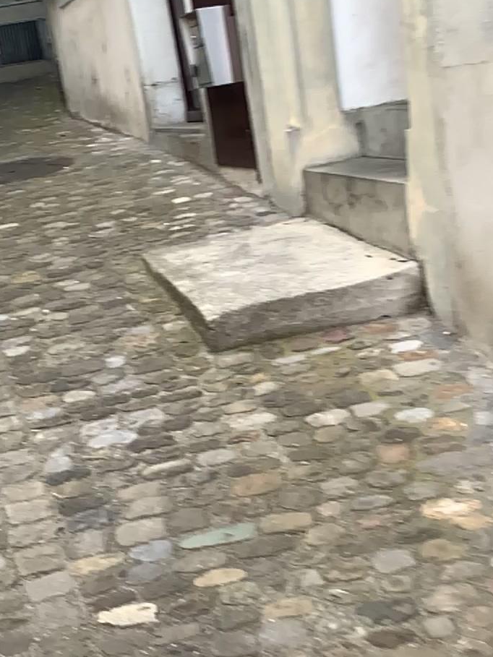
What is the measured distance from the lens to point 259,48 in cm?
447

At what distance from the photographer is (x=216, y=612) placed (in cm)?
212

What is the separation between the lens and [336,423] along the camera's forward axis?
109 inches

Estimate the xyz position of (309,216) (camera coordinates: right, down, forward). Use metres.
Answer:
(0.23, -0.41, 4.32)

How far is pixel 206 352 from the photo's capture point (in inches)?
129

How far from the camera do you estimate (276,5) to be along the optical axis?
170 inches

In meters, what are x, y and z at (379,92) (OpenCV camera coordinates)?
(0.51, -0.90, 4.44)

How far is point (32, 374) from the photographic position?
328 centimetres

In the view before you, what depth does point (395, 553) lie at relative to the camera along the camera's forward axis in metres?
2.25

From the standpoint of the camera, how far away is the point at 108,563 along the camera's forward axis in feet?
7.58

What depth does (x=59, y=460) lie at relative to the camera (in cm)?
274

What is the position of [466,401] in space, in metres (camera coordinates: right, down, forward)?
(0.54, 0.18, 2.80)
